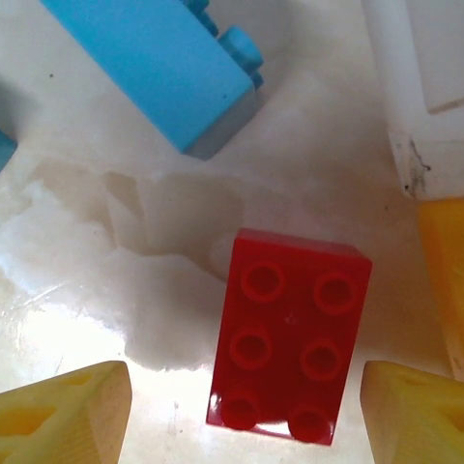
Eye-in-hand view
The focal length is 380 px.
The red lego at 295,297 is placed, relative to the blue lego at 193,82, to the right in this shot.
Vertical direction of the red lego at 295,297 from the blue lego at 193,82 in the frame: down
